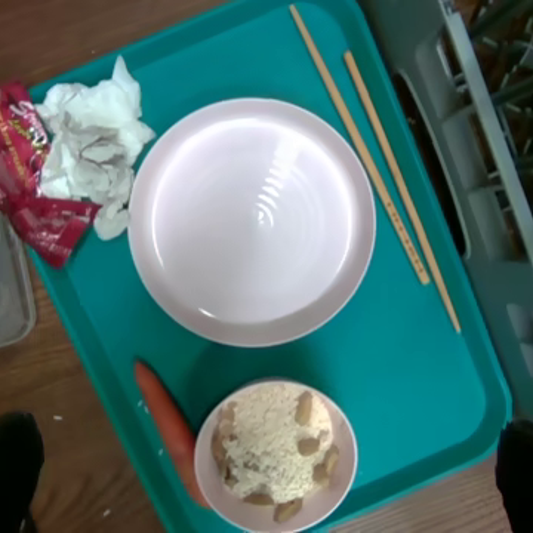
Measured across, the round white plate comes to 18 cm.
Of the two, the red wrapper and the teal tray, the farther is the teal tray.
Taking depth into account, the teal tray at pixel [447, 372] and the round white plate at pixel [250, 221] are 21 cm apart.
